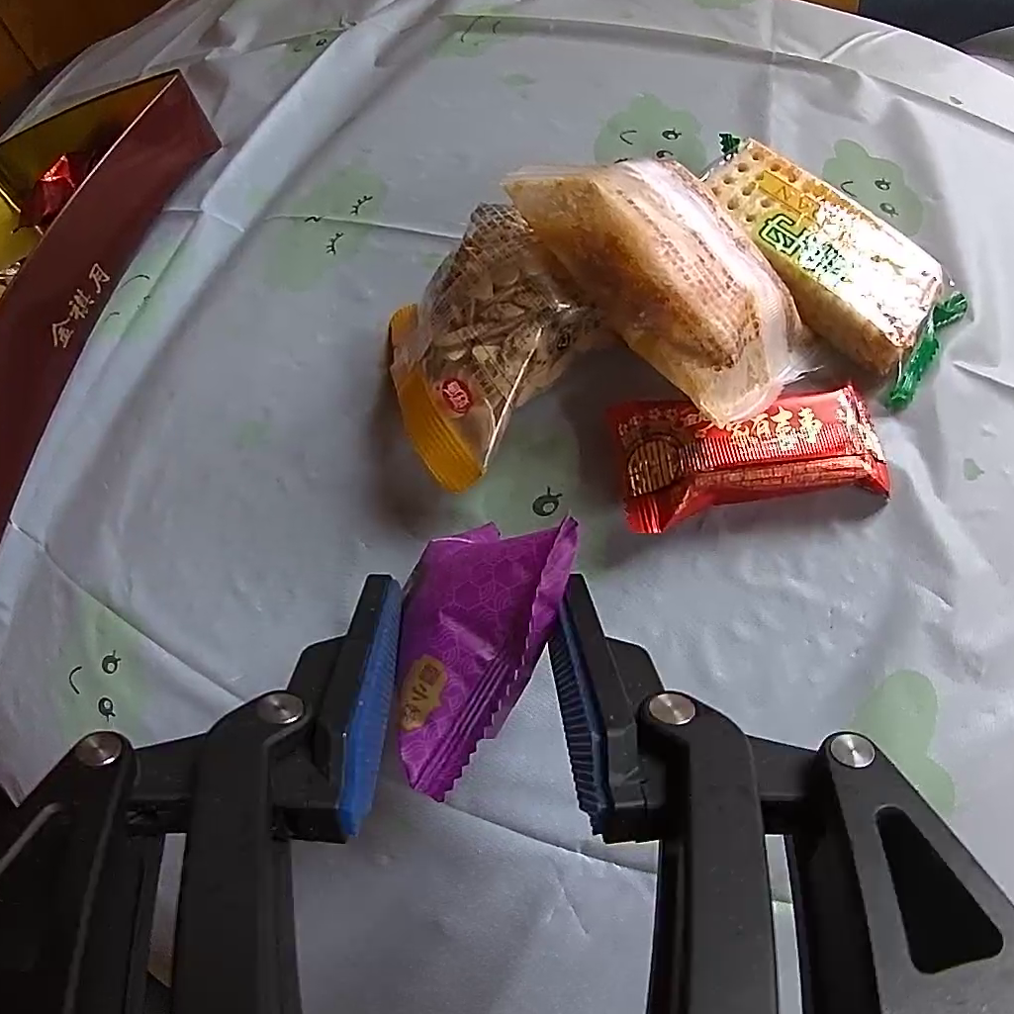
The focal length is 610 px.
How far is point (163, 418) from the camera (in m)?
0.202
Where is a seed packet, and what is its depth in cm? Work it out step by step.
Pixel: (497, 326)
Endpoints: (406, 433), (544, 262)
Size in pixels = sqrt((544 - 406)**2 + (433 - 262)**2) = 220 px
Real size ~ 5.8 cm
Distance = focal length * real size / size in pixels = 610 * 5.8 / 220 = 16.1 cm
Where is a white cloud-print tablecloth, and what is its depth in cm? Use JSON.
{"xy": [873, 633], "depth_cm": 12.7}
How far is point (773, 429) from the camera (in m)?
0.142
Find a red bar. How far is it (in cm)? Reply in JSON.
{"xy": [754, 455], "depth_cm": 14.0}
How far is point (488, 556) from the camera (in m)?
0.111
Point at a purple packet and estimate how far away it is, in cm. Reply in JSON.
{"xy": [467, 653], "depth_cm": 10.2}
